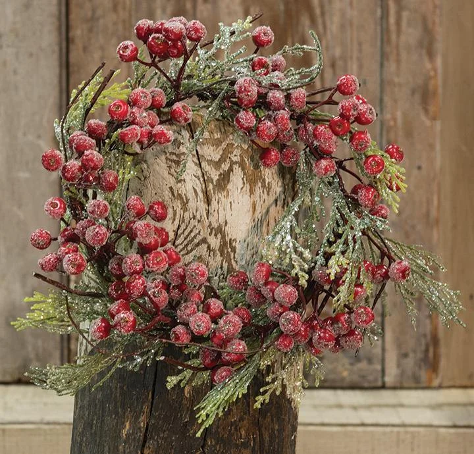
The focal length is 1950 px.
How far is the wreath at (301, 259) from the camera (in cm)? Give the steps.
Endpoints: (11, 323), (462, 323)
Physical size ≈ 30.7 cm
Apparent size = 462 − 11 = 451 px
Depth = focal length × physical size ÷ apparent size = 1950 × 30.7 ÷ 451 = 132.7 cm
